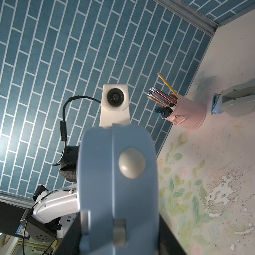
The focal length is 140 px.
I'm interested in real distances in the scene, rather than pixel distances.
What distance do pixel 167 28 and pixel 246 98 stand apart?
426mm

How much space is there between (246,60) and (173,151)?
34.2 centimetres

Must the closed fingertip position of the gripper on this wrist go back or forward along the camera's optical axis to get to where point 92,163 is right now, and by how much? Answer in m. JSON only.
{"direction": "back", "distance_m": 0.027}

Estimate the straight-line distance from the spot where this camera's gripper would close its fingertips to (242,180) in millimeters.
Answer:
365

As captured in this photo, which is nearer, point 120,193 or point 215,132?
point 120,193

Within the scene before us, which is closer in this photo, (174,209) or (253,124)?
(253,124)

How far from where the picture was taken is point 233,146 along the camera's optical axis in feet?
1.264

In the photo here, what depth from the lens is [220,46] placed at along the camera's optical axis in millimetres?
562

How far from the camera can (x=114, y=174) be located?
0.213ft

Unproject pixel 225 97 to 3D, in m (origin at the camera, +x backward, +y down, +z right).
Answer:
(-0.405, -0.074, 0.255)

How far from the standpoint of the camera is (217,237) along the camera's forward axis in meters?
0.343

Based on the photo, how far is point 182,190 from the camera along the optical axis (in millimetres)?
483

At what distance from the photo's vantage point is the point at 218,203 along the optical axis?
368mm

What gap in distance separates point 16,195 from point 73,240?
0.829 meters

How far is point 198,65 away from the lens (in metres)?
0.684

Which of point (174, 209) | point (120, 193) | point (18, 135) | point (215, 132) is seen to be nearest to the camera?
point (120, 193)

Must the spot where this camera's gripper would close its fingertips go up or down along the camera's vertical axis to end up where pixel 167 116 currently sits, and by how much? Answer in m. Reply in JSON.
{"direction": "up", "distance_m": 0.085}

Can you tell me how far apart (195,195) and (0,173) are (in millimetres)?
815

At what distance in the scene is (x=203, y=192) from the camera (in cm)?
41.4

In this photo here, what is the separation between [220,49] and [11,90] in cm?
81.3

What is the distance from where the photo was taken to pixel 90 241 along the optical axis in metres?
0.063

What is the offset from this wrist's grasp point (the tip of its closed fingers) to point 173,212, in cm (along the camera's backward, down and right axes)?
(-39.3, 21.0, 15.8)

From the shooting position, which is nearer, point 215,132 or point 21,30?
point 215,132

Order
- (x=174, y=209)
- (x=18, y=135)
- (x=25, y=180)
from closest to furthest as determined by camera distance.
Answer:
(x=174, y=209) < (x=18, y=135) < (x=25, y=180)

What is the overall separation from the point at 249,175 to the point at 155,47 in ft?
1.730

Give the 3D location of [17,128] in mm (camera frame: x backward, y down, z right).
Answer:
(-584, 7, -482)

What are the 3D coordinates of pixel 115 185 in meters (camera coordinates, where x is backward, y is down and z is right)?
(-0.064, 0.025, -0.006)
